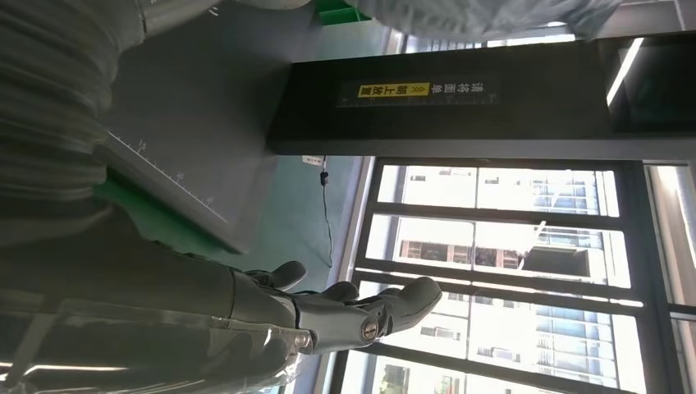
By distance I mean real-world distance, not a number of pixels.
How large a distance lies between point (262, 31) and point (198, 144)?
0.184 meters

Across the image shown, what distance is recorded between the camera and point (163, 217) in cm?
35.0

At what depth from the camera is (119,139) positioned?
27.6 cm

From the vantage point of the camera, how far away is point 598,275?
2.492 metres

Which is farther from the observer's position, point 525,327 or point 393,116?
point 525,327

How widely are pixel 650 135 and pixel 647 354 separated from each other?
259.0 centimetres

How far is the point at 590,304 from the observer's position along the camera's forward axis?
2.422 m

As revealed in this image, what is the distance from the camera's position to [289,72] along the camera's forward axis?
1.716ft

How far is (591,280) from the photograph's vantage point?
249.6 centimetres

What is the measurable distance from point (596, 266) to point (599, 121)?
2.719m

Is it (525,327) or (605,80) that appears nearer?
(605,80)

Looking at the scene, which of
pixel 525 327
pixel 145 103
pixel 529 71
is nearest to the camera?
pixel 145 103

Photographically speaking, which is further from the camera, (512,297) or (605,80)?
(512,297)

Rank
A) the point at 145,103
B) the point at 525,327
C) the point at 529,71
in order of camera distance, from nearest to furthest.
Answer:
the point at 145,103
the point at 529,71
the point at 525,327

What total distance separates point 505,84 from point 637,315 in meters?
2.677

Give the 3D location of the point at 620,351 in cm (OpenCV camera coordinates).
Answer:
(175.0, 96.1, 223.8)

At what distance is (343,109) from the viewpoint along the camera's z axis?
0.468m

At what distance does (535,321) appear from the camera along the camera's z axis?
8.213 ft

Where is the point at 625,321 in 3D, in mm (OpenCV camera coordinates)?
(1836, 787, 2300)

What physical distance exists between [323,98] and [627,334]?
275.7 centimetres

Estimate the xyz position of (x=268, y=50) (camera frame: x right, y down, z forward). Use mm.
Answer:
(-103, -199, 463)

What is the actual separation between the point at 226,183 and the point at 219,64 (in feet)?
0.428

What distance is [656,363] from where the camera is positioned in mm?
2108
